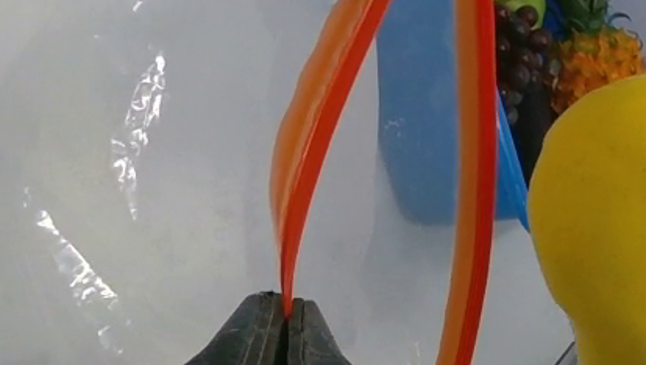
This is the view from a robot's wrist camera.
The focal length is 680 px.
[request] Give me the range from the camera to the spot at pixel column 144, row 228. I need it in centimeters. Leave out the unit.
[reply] 39.1
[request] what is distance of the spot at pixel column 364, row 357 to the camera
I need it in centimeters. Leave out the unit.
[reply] 50.8
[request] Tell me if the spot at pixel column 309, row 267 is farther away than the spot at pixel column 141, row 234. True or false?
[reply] True
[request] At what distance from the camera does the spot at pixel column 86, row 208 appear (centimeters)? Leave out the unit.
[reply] 37.4
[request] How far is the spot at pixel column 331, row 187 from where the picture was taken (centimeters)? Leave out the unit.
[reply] 52.8
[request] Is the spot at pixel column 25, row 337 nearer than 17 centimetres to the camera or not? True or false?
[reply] False
